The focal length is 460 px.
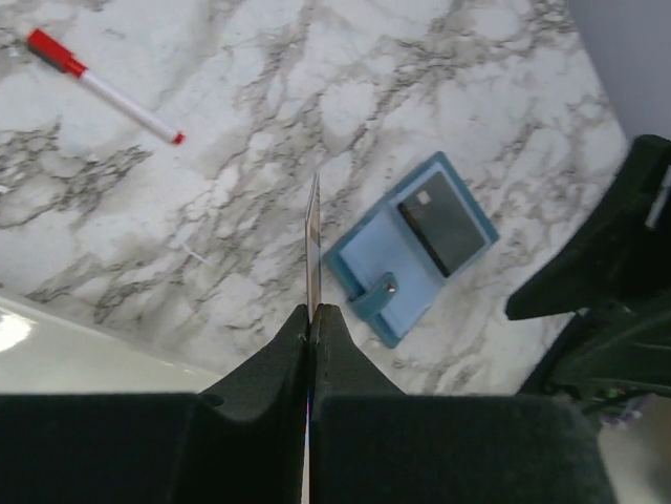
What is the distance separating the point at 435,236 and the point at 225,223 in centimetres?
18.8

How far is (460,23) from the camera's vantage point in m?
0.48

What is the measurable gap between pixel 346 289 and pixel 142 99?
0.21 m

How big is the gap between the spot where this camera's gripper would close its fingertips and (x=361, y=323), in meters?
0.24

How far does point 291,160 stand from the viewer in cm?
36.8

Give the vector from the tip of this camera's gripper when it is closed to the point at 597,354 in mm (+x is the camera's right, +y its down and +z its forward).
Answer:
(130, 28, 63)

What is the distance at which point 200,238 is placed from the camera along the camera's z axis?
1.070 feet

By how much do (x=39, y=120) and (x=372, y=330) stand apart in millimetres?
283

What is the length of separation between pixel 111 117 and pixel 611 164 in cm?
59.5

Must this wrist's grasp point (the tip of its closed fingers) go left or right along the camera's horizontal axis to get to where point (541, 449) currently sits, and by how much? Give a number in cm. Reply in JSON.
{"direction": "right", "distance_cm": 2.1}

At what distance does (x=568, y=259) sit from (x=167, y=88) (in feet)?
0.94

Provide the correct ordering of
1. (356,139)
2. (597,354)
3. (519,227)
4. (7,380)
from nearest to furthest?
(597,354) → (7,380) → (356,139) → (519,227)

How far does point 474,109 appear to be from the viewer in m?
0.48

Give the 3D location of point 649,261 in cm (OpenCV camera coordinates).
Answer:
(17.7, 0.6, 25.4)

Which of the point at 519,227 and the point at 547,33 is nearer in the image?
the point at 519,227

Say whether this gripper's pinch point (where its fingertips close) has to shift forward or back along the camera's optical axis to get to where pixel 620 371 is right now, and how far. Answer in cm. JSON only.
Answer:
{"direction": "forward", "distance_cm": 6.9}

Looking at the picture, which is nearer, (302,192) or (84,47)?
(84,47)

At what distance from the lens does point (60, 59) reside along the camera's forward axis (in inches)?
11.14

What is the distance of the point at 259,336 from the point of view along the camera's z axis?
0.34 meters

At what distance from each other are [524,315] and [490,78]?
331mm

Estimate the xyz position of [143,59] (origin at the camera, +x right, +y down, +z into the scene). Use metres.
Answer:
(-0.135, -0.135, 0.318)

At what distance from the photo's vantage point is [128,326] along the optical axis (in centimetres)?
29.7

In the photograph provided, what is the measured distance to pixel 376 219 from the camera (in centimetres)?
38.8

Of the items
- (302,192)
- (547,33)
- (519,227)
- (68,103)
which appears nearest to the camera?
(68,103)

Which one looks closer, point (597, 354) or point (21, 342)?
point (597, 354)

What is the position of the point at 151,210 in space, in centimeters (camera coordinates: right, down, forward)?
(-12.6, -2.8, 31.1)

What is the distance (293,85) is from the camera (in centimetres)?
37.5
